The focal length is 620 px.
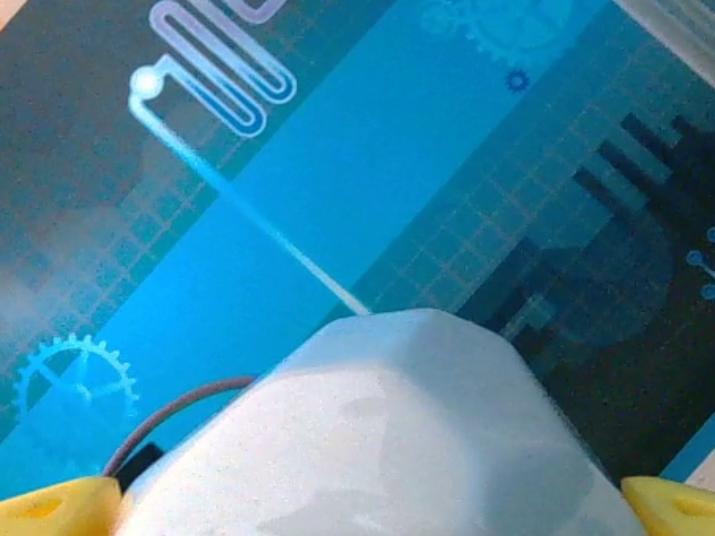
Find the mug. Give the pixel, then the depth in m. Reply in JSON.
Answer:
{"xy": [387, 495], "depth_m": 0.060}

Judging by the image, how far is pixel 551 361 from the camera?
71.8 centimetres

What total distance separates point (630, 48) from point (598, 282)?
284 mm

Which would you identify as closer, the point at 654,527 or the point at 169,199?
the point at 654,527

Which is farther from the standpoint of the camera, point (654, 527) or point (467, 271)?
point (467, 271)

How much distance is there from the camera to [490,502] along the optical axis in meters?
0.060

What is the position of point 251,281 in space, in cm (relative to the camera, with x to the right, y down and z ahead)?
(-12.5, 1.6, 73.2)

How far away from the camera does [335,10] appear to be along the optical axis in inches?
29.45

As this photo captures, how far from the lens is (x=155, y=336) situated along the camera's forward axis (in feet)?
2.401

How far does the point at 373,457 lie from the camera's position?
6.5 cm

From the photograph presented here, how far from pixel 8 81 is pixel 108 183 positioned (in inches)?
7.03

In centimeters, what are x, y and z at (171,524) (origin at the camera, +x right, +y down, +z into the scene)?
(-1.9, 2.6, 6.3)

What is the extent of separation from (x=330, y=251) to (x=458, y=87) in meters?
0.248

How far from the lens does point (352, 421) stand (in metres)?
0.071

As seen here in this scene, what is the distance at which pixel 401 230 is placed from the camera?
731mm

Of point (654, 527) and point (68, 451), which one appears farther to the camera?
point (68, 451)

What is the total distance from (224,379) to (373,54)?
42.5 cm

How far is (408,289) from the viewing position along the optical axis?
2.383ft
